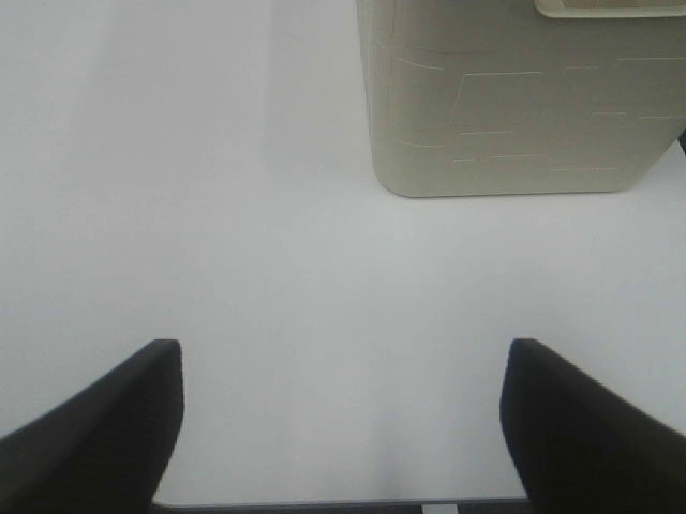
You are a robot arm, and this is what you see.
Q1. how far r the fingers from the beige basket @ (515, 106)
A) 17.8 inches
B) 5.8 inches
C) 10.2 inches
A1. C) 10.2 inches

